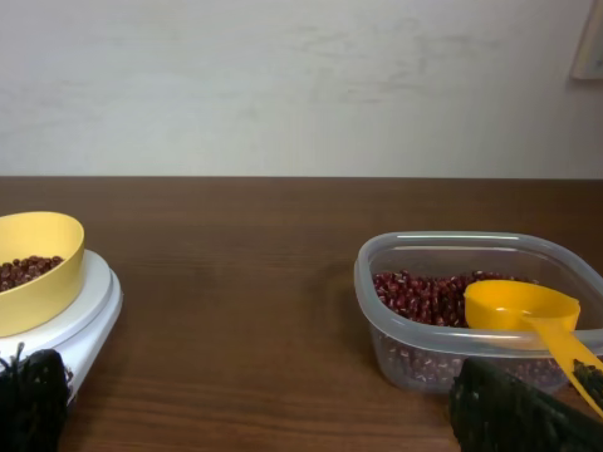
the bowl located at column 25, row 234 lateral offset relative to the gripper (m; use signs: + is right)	-0.211
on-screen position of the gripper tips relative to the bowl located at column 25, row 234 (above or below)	below
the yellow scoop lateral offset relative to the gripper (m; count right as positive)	0.170
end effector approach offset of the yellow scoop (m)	0.163
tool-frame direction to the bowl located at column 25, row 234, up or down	down
